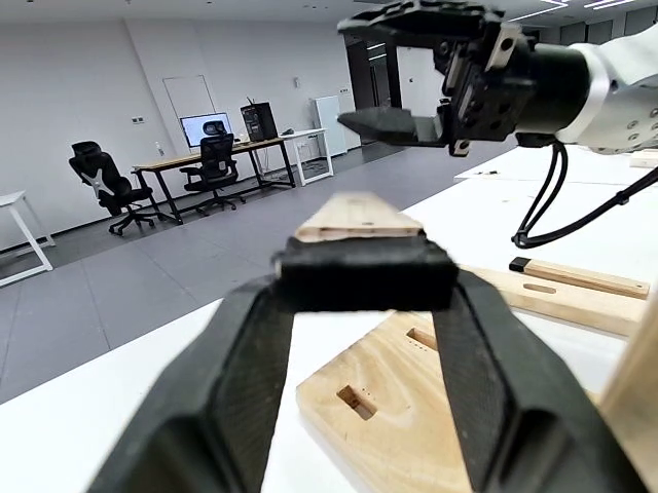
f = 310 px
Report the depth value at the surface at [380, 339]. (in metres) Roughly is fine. 0.29 m
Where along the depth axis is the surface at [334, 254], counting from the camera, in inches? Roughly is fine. 3 in
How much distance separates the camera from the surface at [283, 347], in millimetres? 83 mm
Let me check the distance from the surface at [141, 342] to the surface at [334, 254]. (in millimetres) 401 mm
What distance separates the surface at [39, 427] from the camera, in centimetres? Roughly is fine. 29 cm
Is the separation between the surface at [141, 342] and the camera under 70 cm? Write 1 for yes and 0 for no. 1
